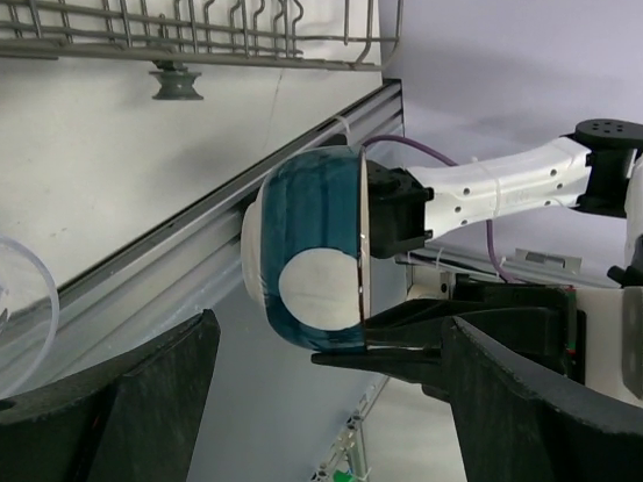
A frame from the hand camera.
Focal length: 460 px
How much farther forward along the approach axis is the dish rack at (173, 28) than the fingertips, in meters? 0.271 meters
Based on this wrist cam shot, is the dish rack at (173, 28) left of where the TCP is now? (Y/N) Y
